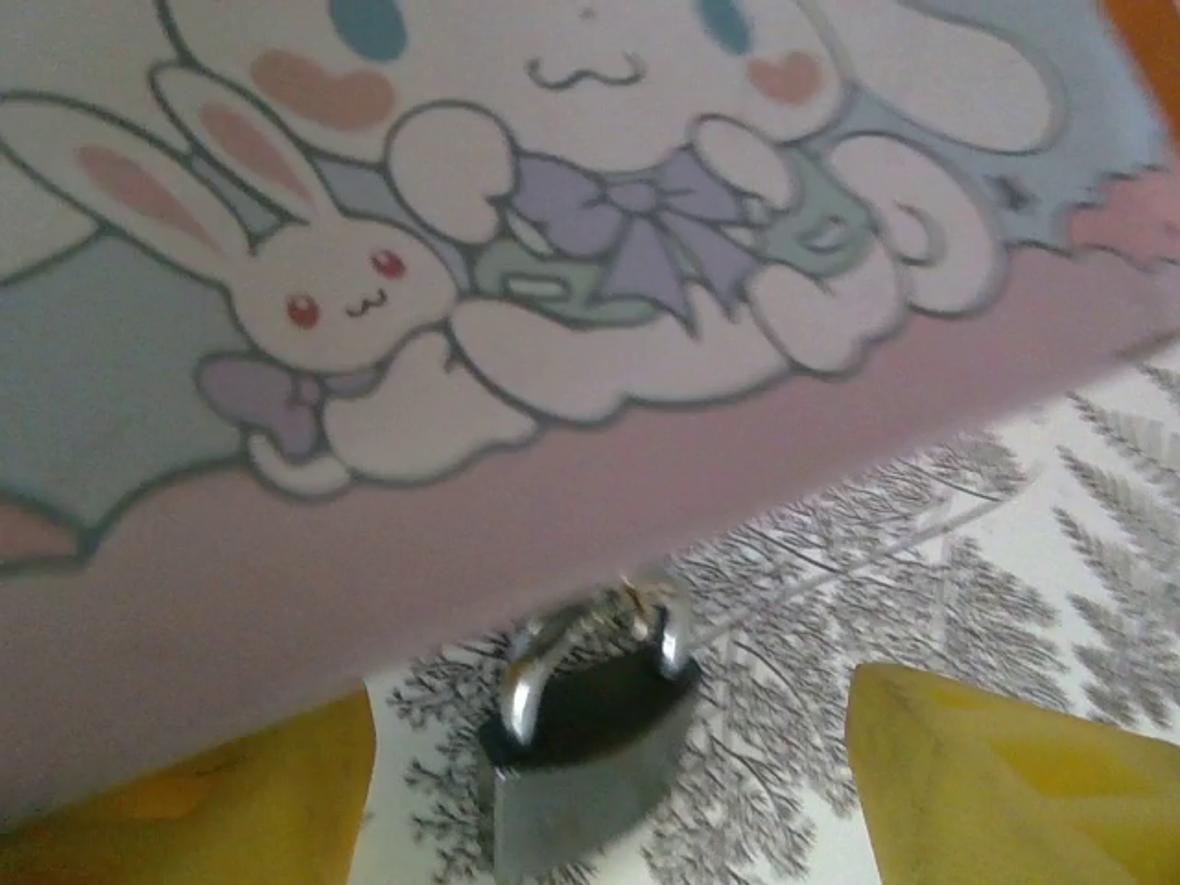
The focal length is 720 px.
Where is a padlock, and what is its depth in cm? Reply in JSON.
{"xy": [583, 745], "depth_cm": 9.1}
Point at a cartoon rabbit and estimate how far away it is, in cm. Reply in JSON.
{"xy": [354, 388], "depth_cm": 4.6}
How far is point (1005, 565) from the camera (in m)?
0.162
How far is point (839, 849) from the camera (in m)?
0.127
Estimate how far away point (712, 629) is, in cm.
13.1
